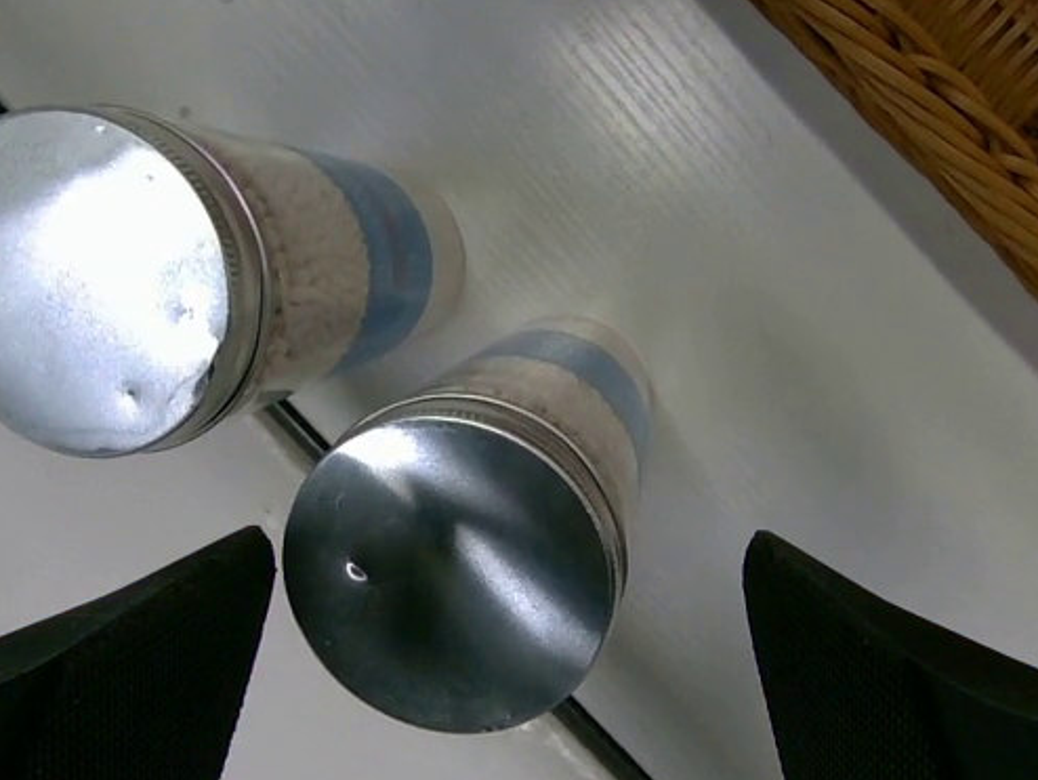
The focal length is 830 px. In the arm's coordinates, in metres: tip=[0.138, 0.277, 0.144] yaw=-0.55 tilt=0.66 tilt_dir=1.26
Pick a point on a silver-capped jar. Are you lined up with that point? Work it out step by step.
Silver-capped jar: at (143, 278)
Where the gripper would land if lowered vertically: (504, 545)
Gap right in the picture ≈ -0.055 m
Gap up in the picture ≈ 0.047 m
Picture right, in the arm's axes = (cos(yaw), sin(yaw)) = (cos(-0.55), sin(-0.55)) = (0.853, -0.523)
Picture up, in the arm's axes = (-sin(yaw), cos(yaw)) = (0.523, 0.853)
Move = gap right × picture right + gap up × picture up = -0.055 × (0.853, -0.523) + 0.047 × (0.523, 0.853) = (-0.022, 0.069) m
New position = tip + move = (0.138, 0.277) + (-0.022, 0.069) = (0.116, 0.346) m
Distance to move = √((-0.022)² + 0.069²) = 0.072 m
Lined up (within 0.02 m)? 0.072 ≥ 0.02, so no
